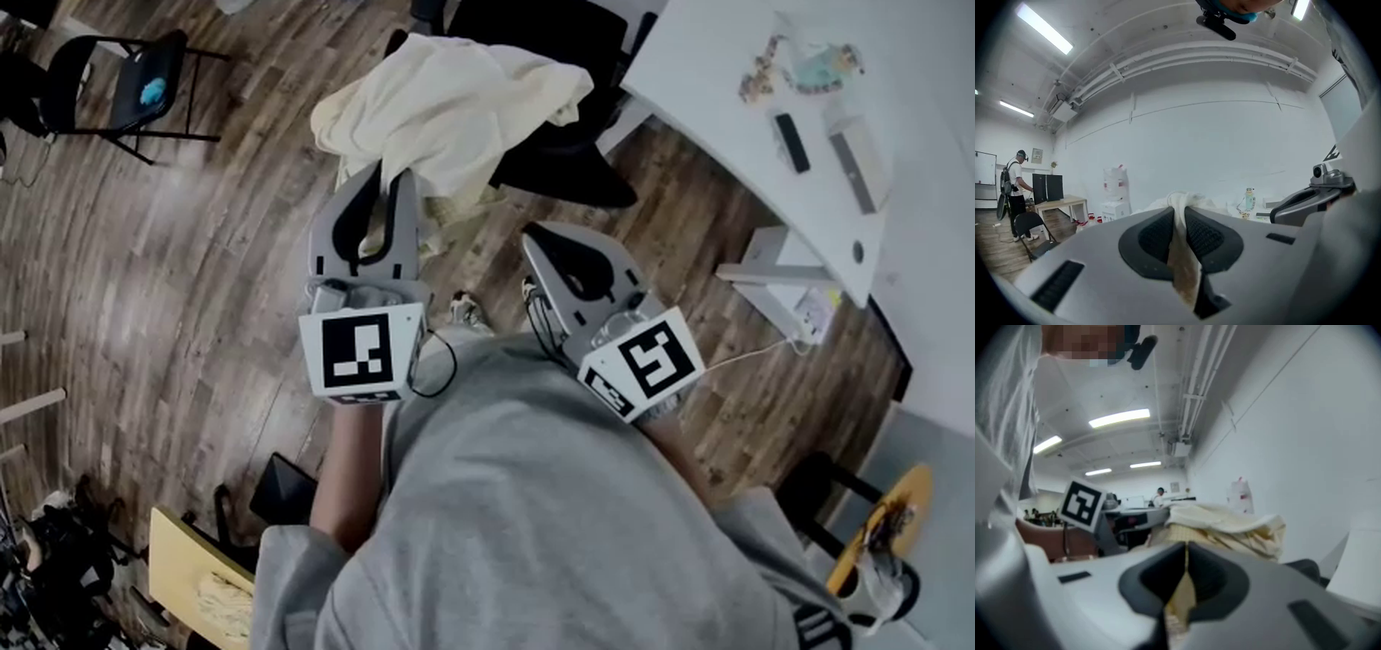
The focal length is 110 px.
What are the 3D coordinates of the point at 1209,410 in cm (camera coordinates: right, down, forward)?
(67.4, -176.1, 206.9)

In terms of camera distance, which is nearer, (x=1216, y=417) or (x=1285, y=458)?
(x=1285, y=458)

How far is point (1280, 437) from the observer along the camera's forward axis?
708mm

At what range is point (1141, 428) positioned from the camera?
3001mm

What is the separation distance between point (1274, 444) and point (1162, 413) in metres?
2.841

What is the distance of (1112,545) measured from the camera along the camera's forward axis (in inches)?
5.70

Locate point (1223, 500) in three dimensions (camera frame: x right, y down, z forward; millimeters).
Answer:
(940, 275, 2106)

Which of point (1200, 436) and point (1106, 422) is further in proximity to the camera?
point (1200, 436)

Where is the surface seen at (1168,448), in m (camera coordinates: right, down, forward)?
(-0.329, -1.316, 3.459)

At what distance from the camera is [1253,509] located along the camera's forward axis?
48.49 inches

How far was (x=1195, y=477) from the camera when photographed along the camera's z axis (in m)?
4.035

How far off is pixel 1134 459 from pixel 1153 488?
69.24 inches

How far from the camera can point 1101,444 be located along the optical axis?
11.093 ft

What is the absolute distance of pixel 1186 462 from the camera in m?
5.321

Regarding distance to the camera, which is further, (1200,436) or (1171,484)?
(1171,484)

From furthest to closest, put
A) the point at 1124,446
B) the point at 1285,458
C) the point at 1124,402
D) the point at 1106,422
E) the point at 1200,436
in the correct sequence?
the point at 1124,446 > the point at 1200,436 > the point at 1124,402 > the point at 1106,422 > the point at 1285,458

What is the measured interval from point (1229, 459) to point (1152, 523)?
6.046ft

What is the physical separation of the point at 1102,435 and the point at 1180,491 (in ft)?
13.877

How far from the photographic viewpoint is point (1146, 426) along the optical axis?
3.013 metres

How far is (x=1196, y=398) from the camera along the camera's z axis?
1450 mm

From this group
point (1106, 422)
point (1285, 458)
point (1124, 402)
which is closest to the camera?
point (1285, 458)

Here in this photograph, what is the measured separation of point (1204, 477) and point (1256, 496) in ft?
6.302

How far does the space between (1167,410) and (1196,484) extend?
8.767ft
